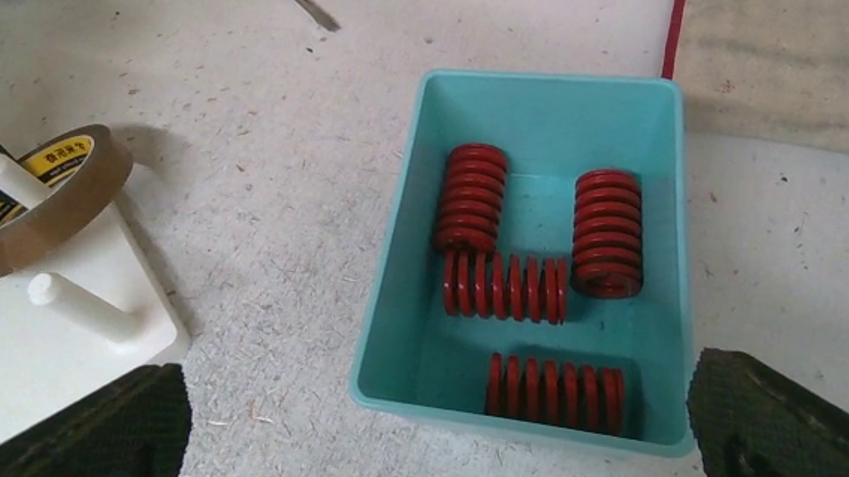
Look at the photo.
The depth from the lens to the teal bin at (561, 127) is 0.266m.
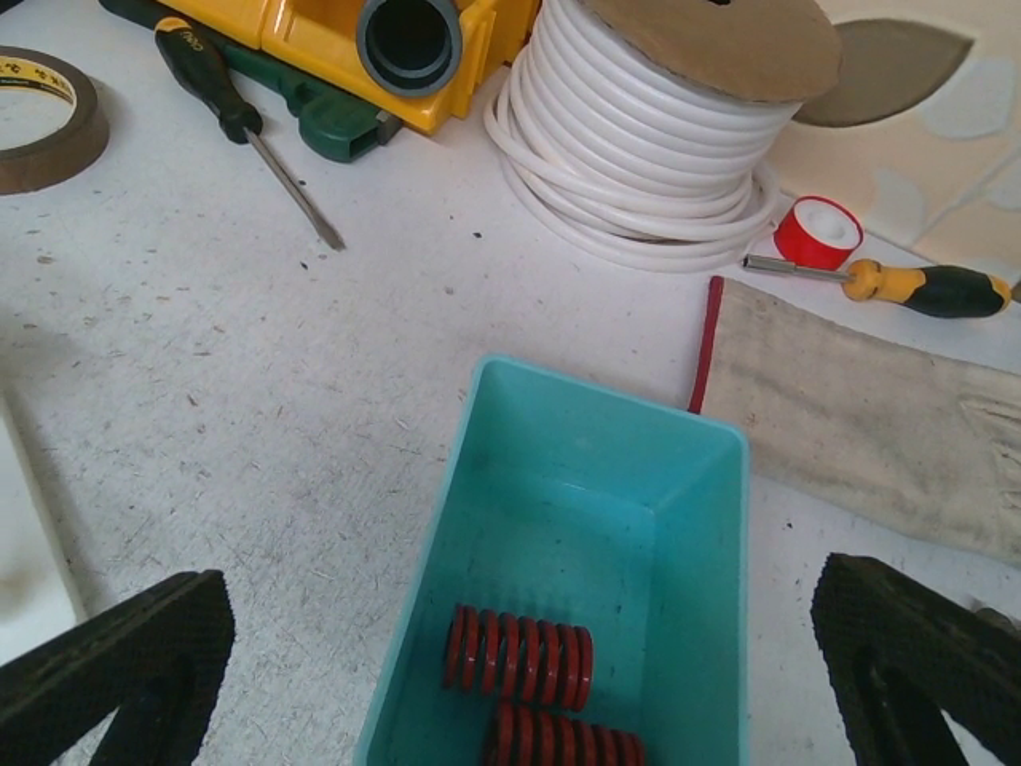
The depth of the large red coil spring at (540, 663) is 0.219m.
